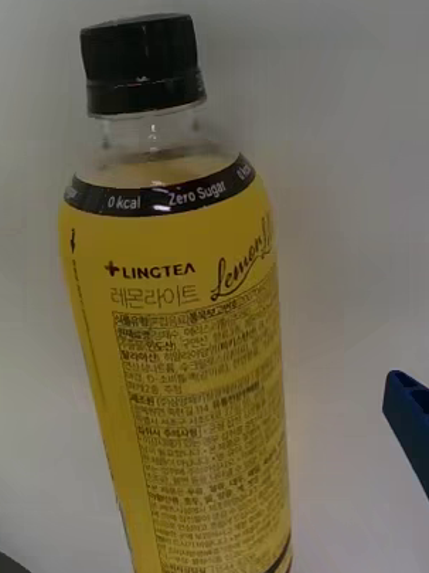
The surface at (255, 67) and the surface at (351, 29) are 3.0cm apart.
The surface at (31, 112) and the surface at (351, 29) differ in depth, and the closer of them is the surface at (351, 29).
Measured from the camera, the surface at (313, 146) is 17.3cm away.
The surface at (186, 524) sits 17.8cm from the camera.
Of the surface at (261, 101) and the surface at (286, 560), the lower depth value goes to the surface at (261, 101).
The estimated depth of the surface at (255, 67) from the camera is 16.5cm.
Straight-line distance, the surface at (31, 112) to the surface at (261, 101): 8.3cm.
